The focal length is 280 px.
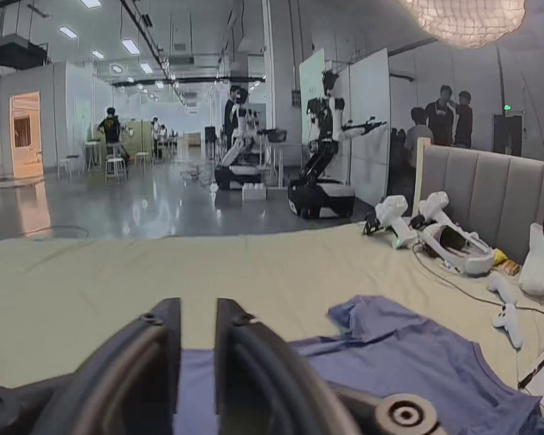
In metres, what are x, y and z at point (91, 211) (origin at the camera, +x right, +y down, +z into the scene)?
(-2.182, -0.027, 2.855)

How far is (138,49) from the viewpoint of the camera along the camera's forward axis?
18.068 feet

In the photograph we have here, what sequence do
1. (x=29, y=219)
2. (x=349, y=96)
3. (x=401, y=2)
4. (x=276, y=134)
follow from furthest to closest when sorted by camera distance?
(x=276, y=134), (x=349, y=96), (x=29, y=219), (x=401, y=2)

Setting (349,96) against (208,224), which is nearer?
(208,224)

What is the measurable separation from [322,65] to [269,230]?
97.30 inches

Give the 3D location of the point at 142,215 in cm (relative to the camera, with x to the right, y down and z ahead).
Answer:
(-145.9, -0.5, 287.9)

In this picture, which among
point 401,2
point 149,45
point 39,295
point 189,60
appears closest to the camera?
point 39,295

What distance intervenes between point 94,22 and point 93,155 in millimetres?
3471

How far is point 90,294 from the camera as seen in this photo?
575mm

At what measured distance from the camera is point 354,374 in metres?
0.44

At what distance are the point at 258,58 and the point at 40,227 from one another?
6.39 m

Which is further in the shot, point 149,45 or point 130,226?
point 149,45

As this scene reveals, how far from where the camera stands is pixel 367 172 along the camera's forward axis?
318.7 centimetres

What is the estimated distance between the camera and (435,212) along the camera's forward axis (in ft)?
3.45

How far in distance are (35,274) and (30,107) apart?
7201mm

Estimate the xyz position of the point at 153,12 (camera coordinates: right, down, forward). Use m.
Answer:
(-2.776, -5.309, 5.239)

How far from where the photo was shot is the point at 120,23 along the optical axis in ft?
15.72

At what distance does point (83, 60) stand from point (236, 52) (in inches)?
168.47

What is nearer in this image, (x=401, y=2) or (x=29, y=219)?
(x=401, y=2)

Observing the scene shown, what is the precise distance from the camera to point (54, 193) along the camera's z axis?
357.1cm

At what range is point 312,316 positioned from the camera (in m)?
0.60

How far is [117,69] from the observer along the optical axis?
5.73 m

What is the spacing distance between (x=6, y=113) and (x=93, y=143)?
105.33 inches
